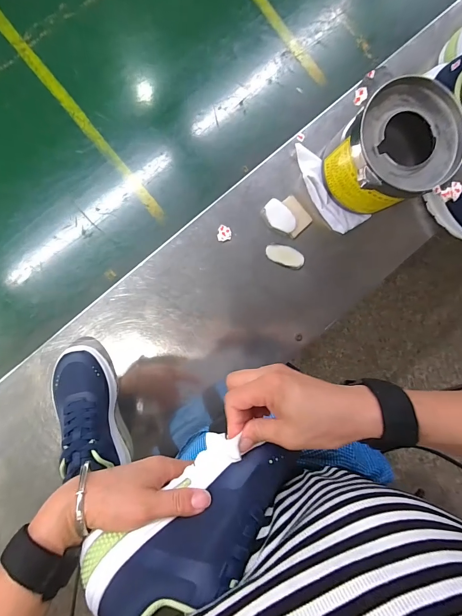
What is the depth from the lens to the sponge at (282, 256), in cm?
49.1
